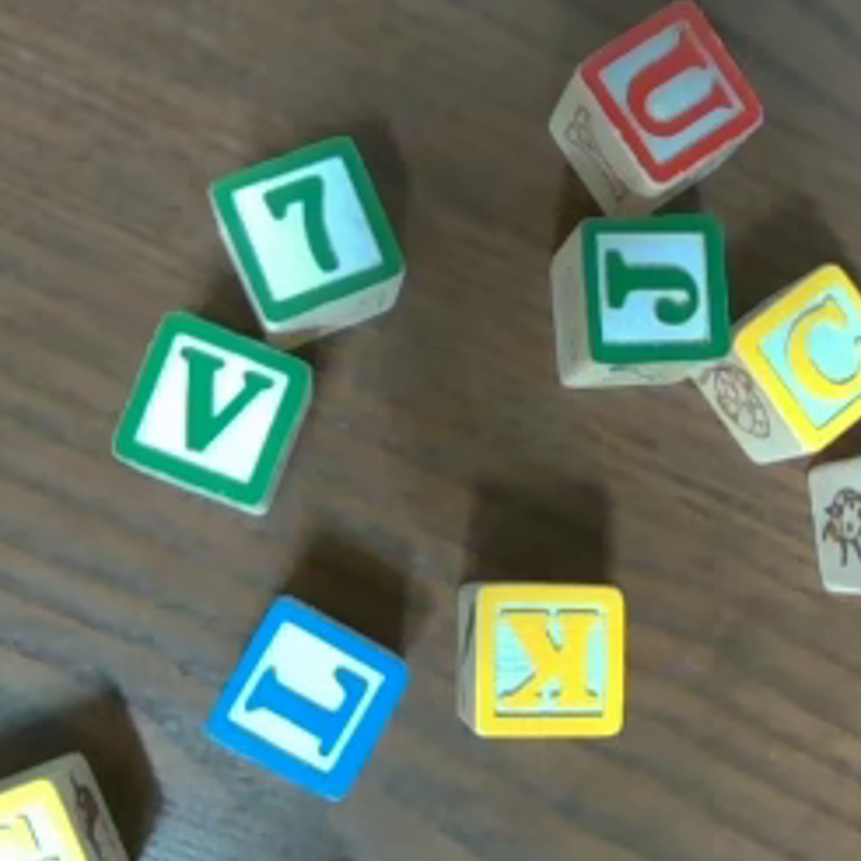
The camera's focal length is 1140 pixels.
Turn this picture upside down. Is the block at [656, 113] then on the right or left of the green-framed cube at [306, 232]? left
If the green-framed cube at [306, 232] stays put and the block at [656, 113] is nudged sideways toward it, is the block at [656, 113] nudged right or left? left
